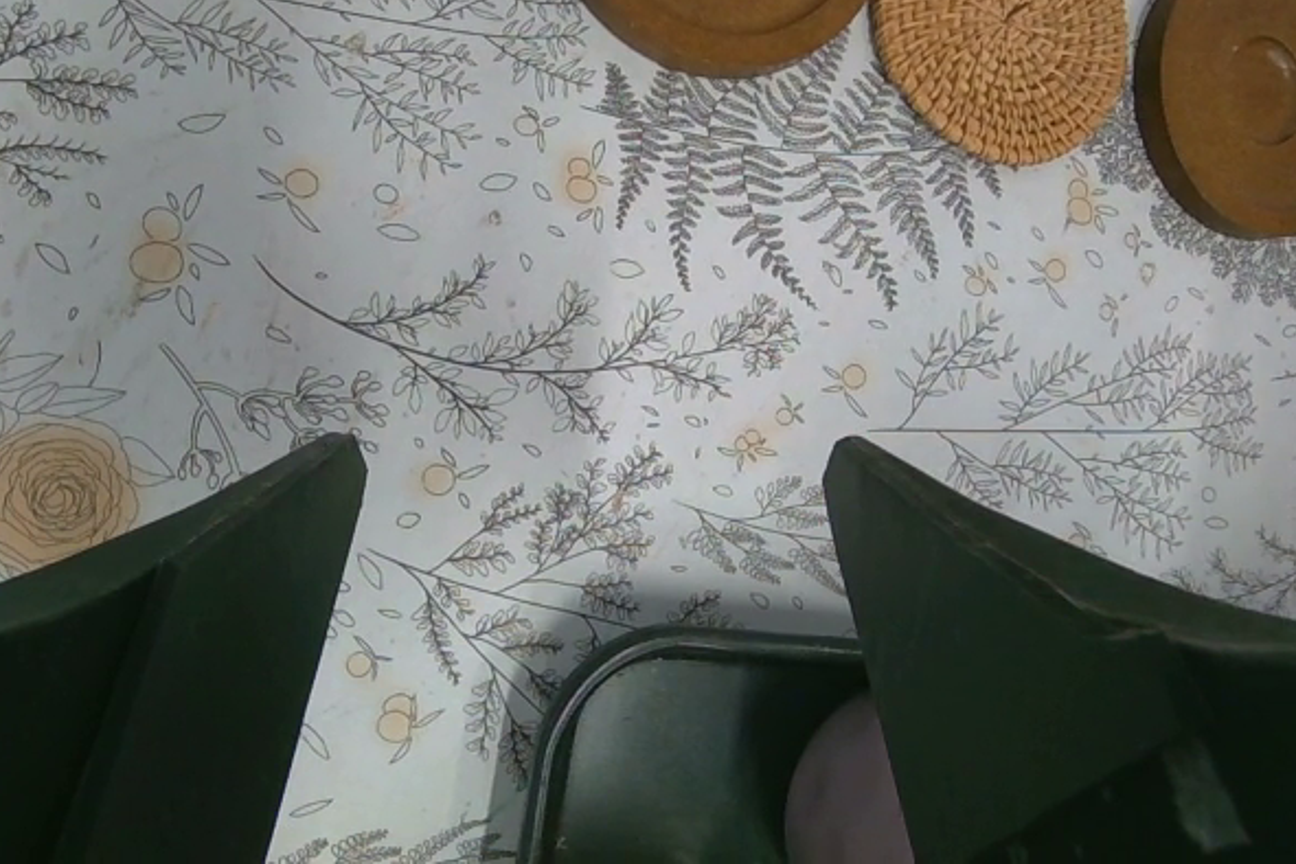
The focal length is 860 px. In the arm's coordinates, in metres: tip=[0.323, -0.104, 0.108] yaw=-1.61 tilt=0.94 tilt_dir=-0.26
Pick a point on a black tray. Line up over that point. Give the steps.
Black tray: pixel (674, 737)
Going straight down, the gripper lands at: (498, 423)
Offset right in the image ≈ 0.053 m
Offset up in the image ≈ -0.095 m
Image right, in the arm's axes = (cos(yaw), sin(yaw)) = (cos(-1.61), sin(-1.61)) = (-0.039, -0.999)
Image up, in the arm's axes = (-sin(yaw), cos(yaw)) = (0.999, -0.039)
Move = offset right × image right + offset up × image up = 0.053 × (-0.039, -0.999) + (-0.095) × (0.999, -0.039) = (-0.097, -0.049) m
Target = tip + move = (0.323, -0.104) + (-0.097, -0.049) = (0.226, -0.153) m
Distance to move = √((-0.097)² + (-0.049)²) = 0.109 m
Lined up to begin with (within 0.02 m)? 0.109 ≥ 0.02, so no
